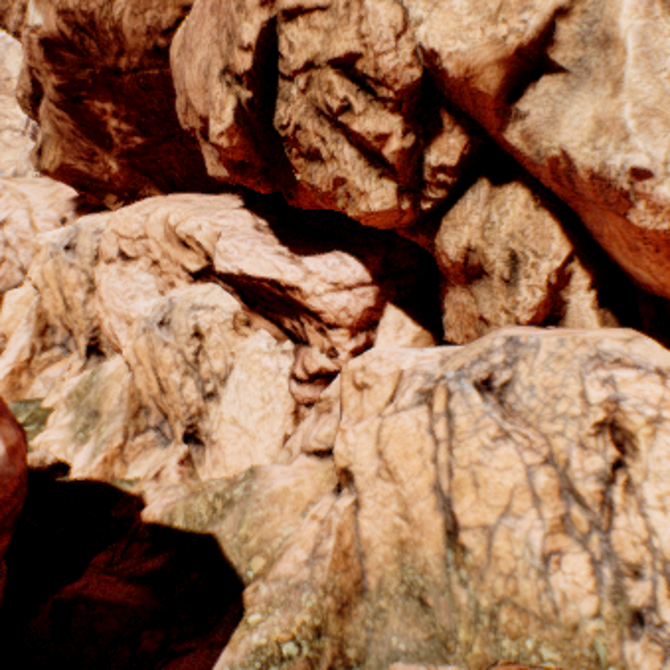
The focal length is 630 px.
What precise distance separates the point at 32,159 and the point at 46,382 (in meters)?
12.2

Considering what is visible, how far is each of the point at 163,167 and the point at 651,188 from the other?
80.8 ft

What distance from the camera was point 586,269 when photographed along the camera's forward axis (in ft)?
49.9

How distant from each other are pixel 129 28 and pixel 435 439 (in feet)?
68.4

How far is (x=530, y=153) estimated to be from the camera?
45.0 ft

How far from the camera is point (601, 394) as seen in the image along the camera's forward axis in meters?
12.7

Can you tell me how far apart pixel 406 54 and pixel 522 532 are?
10.00m

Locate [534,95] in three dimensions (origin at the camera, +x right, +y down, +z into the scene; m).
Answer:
(4.05, -4.98, 13.13)

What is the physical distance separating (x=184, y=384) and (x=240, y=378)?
2229mm

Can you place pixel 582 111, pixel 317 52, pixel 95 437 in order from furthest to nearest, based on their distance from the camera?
pixel 95 437 → pixel 317 52 → pixel 582 111

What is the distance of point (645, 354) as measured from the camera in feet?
43.1

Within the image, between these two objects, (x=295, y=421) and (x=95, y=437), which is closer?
(x=295, y=421)

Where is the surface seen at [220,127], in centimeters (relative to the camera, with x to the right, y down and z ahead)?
(-328, -595, 1715)

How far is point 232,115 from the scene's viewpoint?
1698cm

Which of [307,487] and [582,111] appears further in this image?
[307,487]

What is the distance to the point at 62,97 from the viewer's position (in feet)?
89.1

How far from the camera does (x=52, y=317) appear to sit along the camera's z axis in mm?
33718

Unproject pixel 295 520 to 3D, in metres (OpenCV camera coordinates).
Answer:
(-1.07, 4.36, 16.05)

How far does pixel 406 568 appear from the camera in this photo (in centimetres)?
1380

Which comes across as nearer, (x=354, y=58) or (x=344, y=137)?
(x=354, y=58)

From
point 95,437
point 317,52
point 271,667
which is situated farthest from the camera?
point 95,437

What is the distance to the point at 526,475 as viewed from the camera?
1260cm

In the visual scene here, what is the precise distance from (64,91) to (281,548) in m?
22.8
